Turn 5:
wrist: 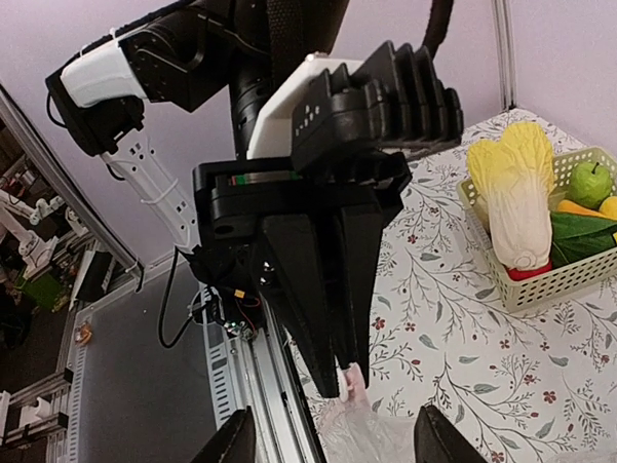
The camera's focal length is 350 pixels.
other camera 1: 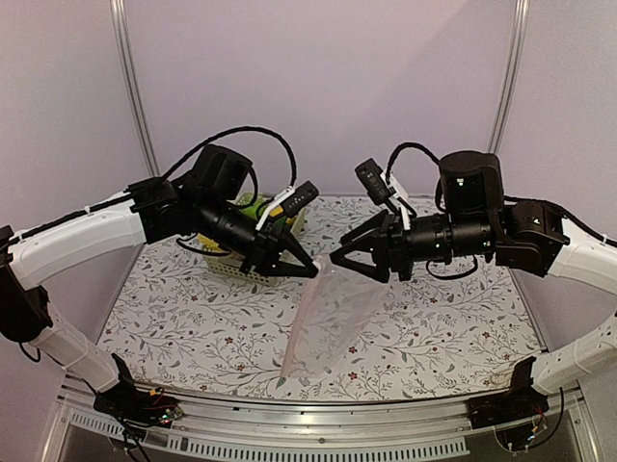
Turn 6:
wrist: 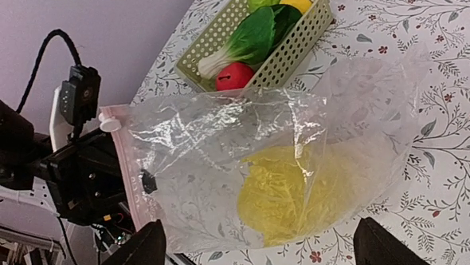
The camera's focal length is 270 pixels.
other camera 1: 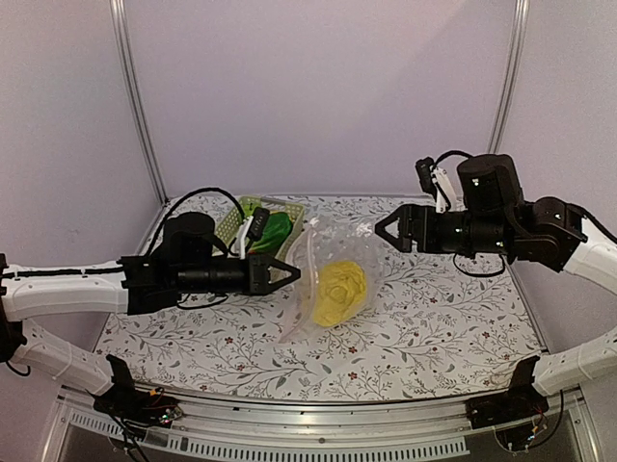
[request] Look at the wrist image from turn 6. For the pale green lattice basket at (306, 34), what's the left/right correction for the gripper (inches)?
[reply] right: 3.6 inches
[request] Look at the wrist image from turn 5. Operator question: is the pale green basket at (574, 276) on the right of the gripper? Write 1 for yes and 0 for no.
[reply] 1
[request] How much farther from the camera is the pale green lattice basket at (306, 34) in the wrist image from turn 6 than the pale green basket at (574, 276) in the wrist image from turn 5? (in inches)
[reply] 3.8 inches
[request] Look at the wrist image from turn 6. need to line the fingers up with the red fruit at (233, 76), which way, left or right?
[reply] left
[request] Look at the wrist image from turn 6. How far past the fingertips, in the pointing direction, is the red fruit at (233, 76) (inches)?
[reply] approximately 15.0 inches
